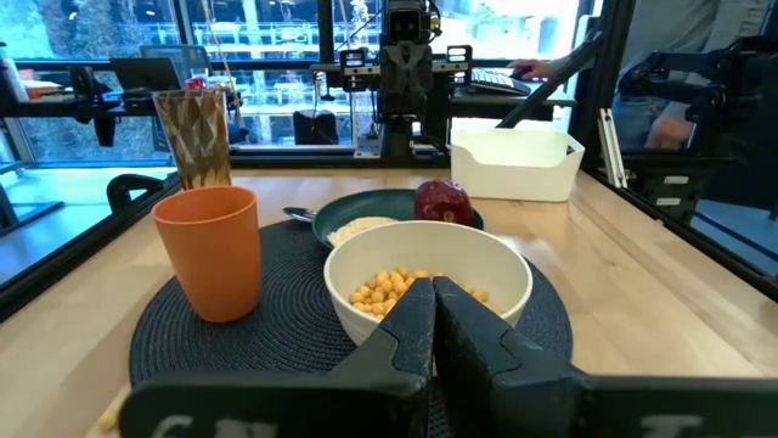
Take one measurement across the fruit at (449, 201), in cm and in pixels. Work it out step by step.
Real span ≈ 6.2 cm
Edges: (415, 197), (470, 204)
Apparent span = √((470 − 415)² + (204 − 197)²) = 55 px
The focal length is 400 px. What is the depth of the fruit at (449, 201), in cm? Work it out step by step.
Depth = focal length × real span / apparent span = 400 × 6.2 / 55 = 45.1 cm
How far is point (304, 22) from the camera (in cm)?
324.2
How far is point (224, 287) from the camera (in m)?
0.32
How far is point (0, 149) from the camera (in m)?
3.30
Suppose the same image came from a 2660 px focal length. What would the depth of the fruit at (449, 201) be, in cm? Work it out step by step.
Depth = focal length × real span / apparent span = 2660 × 6.2 / 55 = 299.9 cm
